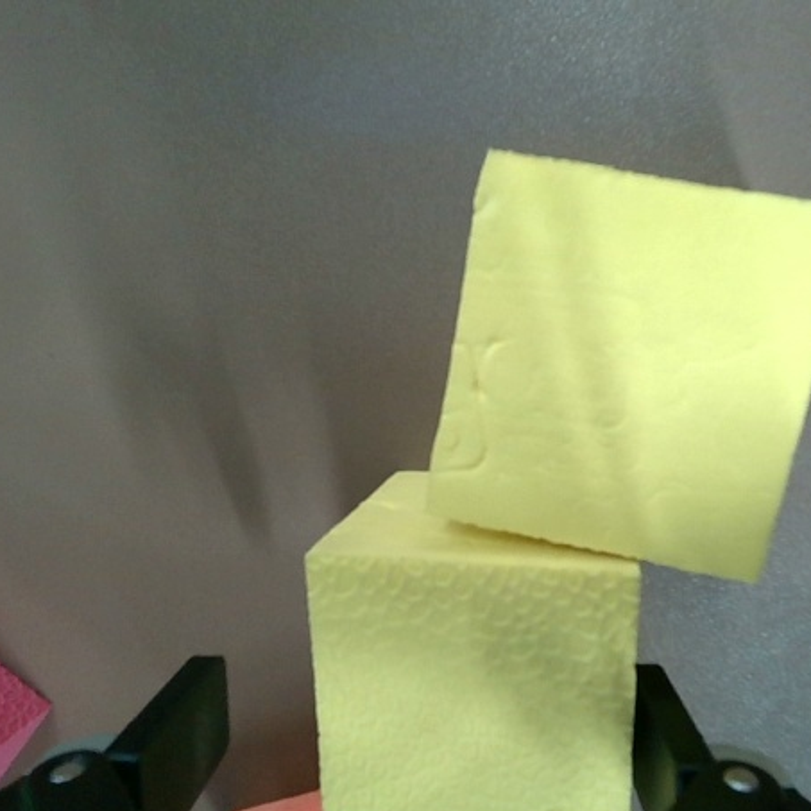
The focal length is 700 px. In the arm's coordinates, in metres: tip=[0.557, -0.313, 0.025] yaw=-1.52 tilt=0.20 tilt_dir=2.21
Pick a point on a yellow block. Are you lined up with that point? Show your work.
Yellow block: at (475, 697)
Spot straight below the gripper: (427, 699)
Offset right in the image ≈ 0.017 m
Offset up in the image ≈ 0.022 m
Image right, in the arm's axes = (cos(yaw), sin(yaw)) = (cos(-1.52), sin(-1.52)) = (0.051, -0.999)
Image up, in the arm's axes = (-sin(yaw), cos(yaw)) = (0.999, 0.051)
Move = offset right × image right + offset up × image up = 0.017 × (0.051, -0.999) + 0.022 × (0.999, 0.051) = (0.023, -0.016) m
Target = tip + move = (0.557, -0.313) + (0.023, -0.016) = (0.580, -0.329) m
Distance to move = √(0.023² + (-0.016)²) = 0.028 m
Lined up (within 0.02 m)? 0.028 ≥ 0.02, so no
